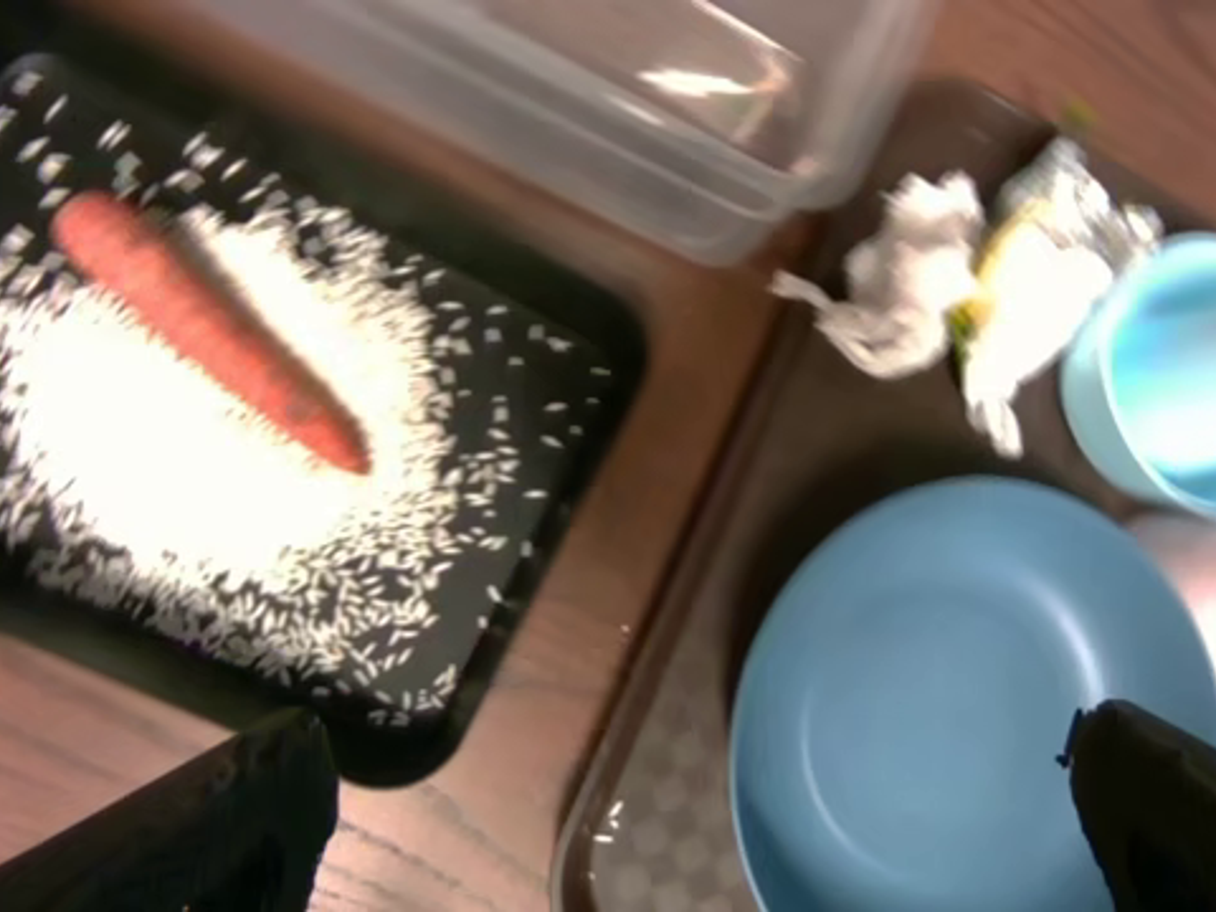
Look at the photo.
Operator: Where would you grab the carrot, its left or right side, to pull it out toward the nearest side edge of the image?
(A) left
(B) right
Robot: (A) left
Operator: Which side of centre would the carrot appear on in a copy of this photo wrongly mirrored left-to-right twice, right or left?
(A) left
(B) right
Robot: (A) left
